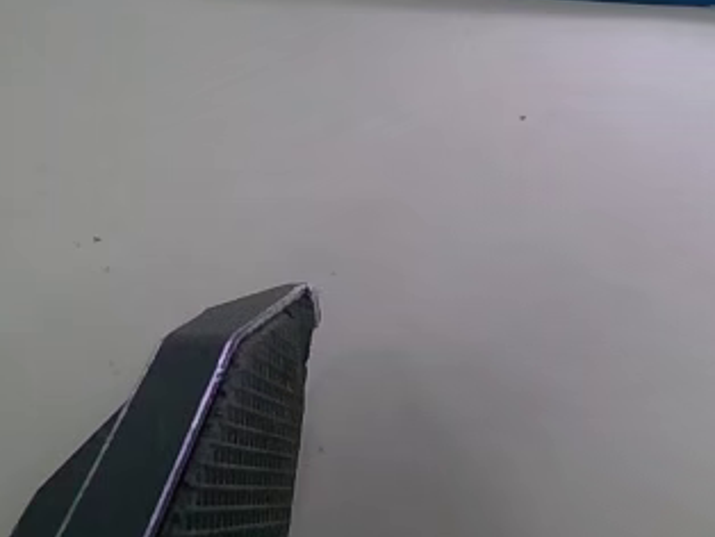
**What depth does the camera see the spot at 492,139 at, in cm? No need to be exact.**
14 cm

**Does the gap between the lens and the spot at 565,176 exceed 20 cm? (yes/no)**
no

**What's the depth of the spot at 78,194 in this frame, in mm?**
127 mm

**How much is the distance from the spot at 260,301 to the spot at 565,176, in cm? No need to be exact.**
6 cm

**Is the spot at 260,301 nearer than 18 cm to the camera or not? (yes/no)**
yes

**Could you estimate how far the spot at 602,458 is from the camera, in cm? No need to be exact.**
10 cm

